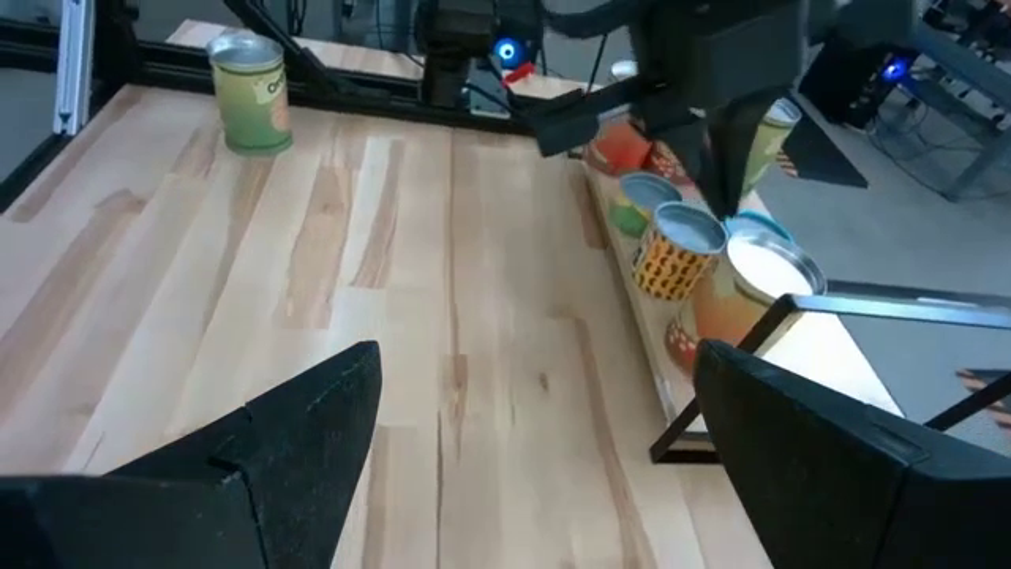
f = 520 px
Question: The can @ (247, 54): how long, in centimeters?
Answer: 11.6

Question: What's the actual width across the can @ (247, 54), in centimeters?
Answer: 6.5

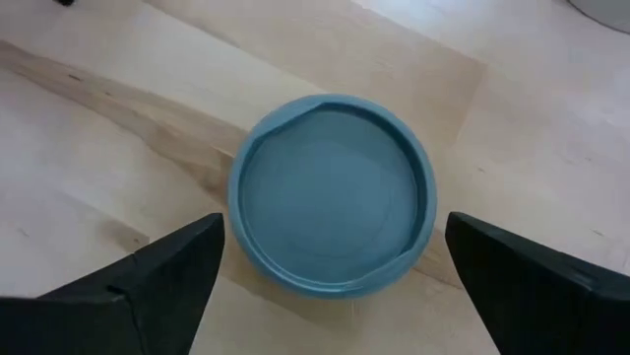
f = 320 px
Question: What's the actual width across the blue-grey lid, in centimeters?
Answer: 7.0

